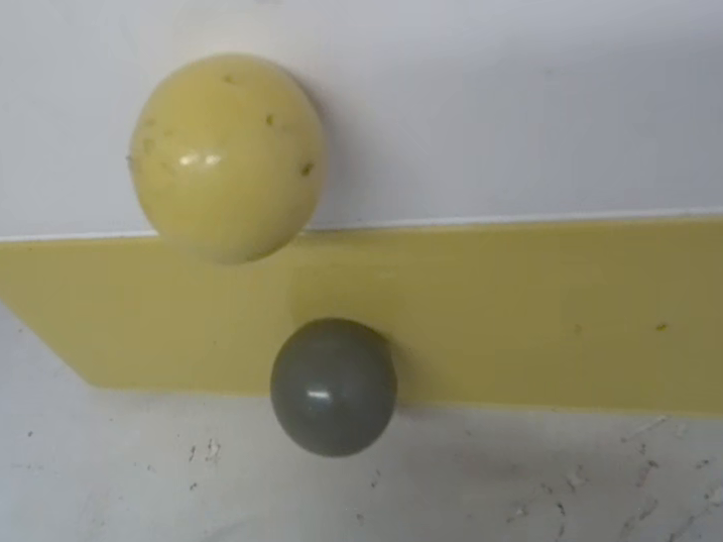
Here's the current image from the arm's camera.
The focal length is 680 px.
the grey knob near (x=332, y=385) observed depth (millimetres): 143
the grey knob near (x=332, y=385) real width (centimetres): 3
